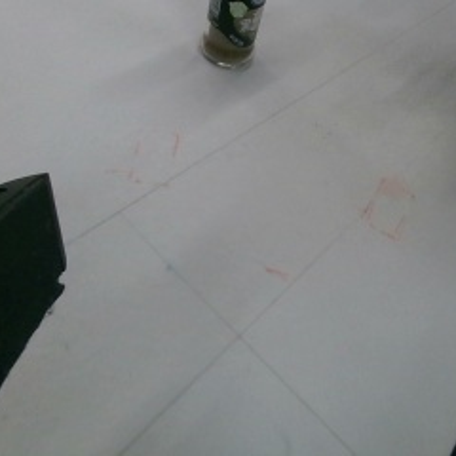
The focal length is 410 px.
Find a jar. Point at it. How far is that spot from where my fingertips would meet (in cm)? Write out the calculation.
Where the fingertips would meet: pixel (261, 210), depth ≈ 10.8 cm
Jar: pixel (232, 33), depth ≈ 28.4 cm
Ahead = object depth − fingertip depth = 28.4 − 10.8 = 17.6 cm
Right of the fingertips ≈ -1.2 cm
Down from the fingertips ≈ -13.0 cm
Distance = √(ahead² + right² + down²) = √(17.6² + (-1.2)² + (-13.0)²) = 21.9 cm
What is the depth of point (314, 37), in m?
0.355
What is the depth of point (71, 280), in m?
0.197
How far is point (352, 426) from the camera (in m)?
0.189
